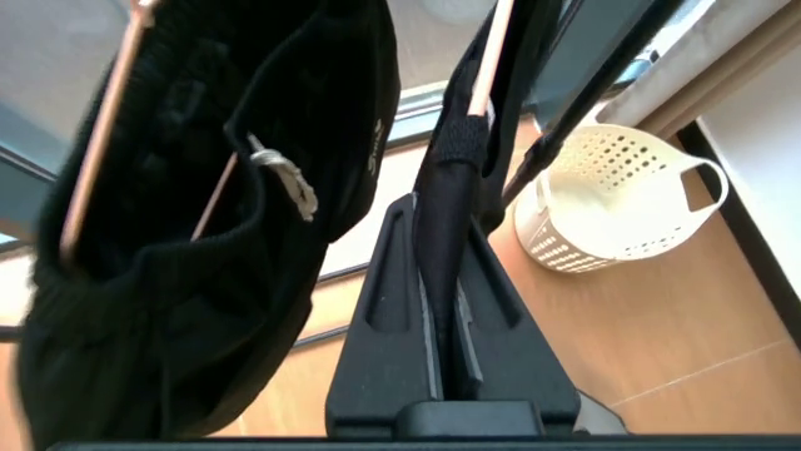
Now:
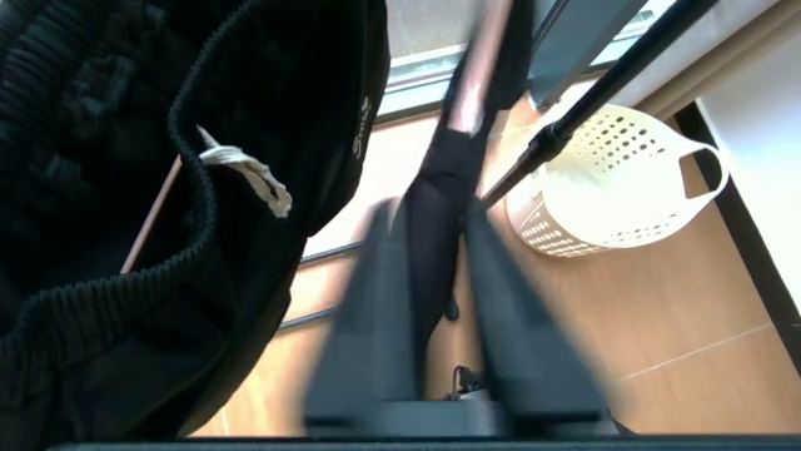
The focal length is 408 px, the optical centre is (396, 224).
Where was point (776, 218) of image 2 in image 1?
[784, 231]
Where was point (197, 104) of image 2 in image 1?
[249, 116]
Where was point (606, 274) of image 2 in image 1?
[616, 290]
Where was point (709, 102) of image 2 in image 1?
[709, 121]
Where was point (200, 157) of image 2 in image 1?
[251, 158]
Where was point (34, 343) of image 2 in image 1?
[141, 284]
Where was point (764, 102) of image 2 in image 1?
[762, 119]
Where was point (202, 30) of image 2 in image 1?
[253, 60]
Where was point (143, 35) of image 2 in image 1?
[211, 64]
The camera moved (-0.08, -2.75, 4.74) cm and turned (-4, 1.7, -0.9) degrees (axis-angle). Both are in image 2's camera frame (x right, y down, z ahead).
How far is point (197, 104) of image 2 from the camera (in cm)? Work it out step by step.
Same point in image 1: (249, 116)
Lens distortion: small
Without the rotation = (249, 116) rotated by (4, -1.7, 0.9) degrees = (234, 81)
Shift in x = 234 - 197 = 37 px
Pixels from centre = 234 - 396 = -162 px
Depth = (focal length * move right - pixels from centre * move ahead) / shift = (408 * (-0.08) - (-162) * 4.74) / 37 = (-32.64 - (-767.88)) / 37 = 735.24 / 37 = 19.9 cm
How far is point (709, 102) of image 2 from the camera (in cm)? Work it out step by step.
Same point in image 1: (709, 121)
Lens distortion: small
Without the rotation = (709, 121) rotated by (4, -1.7, 0.9) degrees = (698, 98)
Shift in x = 698 - 709 = -11 px
Pixels from centre = 698 - 396 = 302 px
Depth = (focal length * move right - pixels from centre * move ahead) / shift = (408 * (-0.08) - 302 * 4.74) / (-11) = (-32.64 - 1431.48) / (-11) = -1464.12 / (-11) = 133.1 cm
